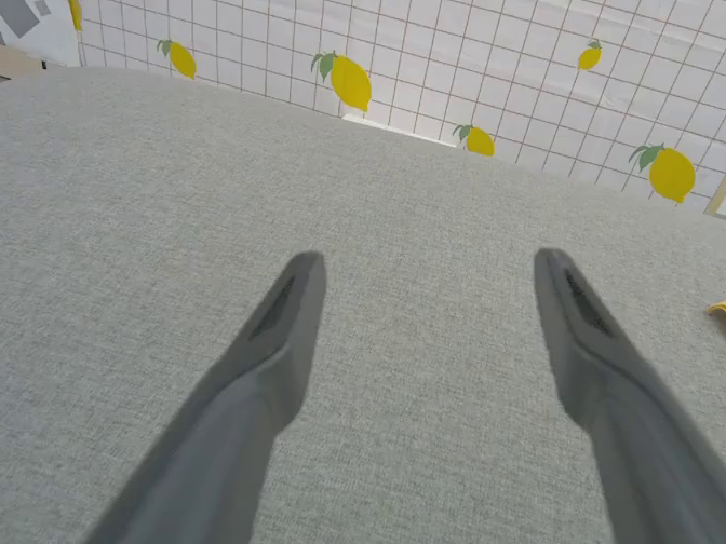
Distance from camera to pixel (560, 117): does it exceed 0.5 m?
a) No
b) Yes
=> b) Yes
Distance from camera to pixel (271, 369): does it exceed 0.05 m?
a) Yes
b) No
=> a) Yes
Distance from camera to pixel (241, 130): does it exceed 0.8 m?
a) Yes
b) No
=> b) No
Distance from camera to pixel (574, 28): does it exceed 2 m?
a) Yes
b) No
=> b) No
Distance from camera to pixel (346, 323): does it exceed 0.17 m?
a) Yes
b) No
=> a) Yes
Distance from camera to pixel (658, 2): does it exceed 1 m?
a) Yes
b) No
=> b) No
